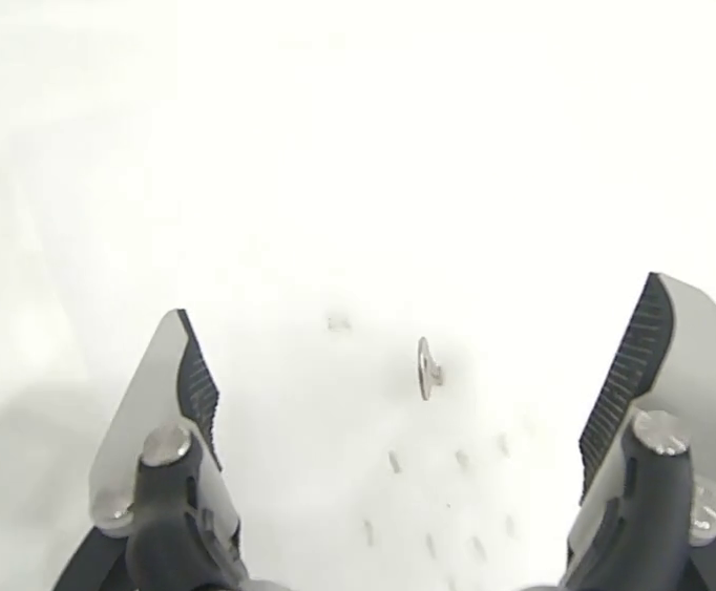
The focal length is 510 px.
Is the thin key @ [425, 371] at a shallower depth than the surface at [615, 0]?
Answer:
yes
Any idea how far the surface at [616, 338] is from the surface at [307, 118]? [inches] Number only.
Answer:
6.0
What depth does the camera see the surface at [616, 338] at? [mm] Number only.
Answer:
200
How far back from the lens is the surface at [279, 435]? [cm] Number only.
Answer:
16.5
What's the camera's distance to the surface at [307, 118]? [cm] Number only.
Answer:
18.8
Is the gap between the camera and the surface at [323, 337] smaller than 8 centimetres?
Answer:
no
